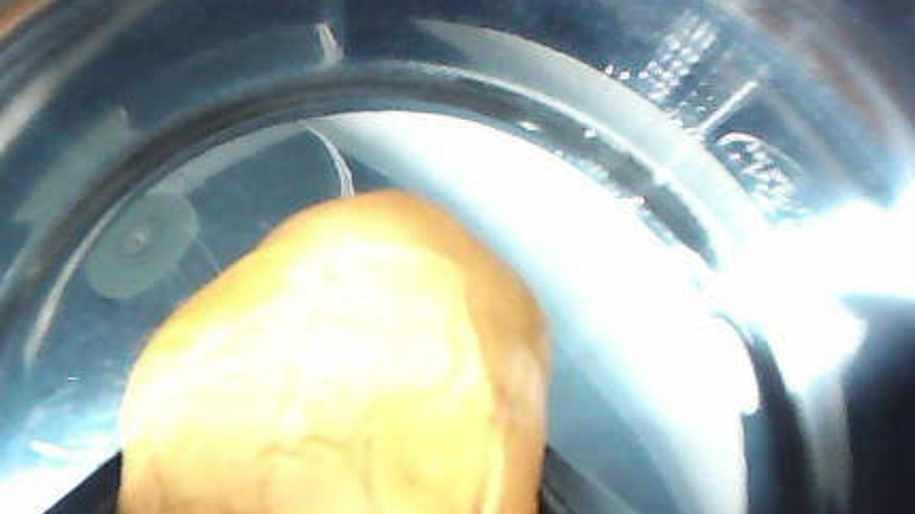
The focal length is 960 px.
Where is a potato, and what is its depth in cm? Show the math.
Position in the image: (333, 416)
Edge pixels: (125, 472), (537, 482)
Size in the image = √((537 - 125)² + (482 - 472)²) = 412 px
Actual size ≈ 4.1 cm
Distance = focal length · actual size / size in the image = 960 · 4.1 / 412 = 9.6 cm
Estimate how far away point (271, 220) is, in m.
0.163
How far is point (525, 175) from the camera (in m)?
0.159
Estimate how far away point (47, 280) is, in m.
0.164
